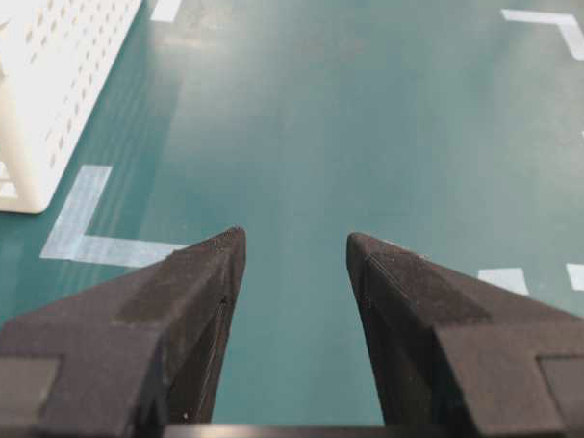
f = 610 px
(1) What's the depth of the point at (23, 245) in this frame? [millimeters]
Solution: 321 mm
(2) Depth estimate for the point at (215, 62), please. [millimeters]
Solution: 450 mm
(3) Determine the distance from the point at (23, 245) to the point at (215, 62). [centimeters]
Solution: 20 cm
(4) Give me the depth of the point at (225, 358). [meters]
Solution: 0.28 m
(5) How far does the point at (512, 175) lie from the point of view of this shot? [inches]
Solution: 15 in
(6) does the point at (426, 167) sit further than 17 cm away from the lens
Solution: yes
